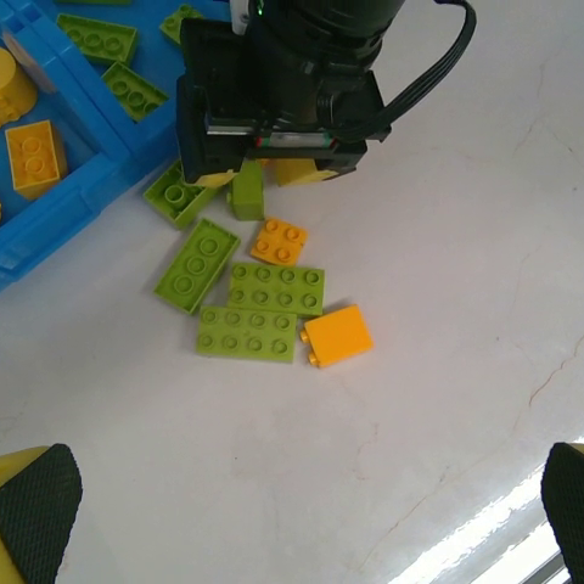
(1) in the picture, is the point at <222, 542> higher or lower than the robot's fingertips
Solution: Lower.
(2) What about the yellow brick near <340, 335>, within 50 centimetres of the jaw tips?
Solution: Yes.
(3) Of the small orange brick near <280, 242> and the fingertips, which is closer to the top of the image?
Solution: The small orange brick near <280, 242>.
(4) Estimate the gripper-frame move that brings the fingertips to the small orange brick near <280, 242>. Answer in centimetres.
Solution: left: 1.8, down: 4.3 and forward: 25.0
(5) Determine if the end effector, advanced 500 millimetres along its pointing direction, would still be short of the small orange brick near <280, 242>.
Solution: No.
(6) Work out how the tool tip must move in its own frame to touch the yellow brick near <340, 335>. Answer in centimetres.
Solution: right: 2.3, down: 9.1 and forward: 20.3
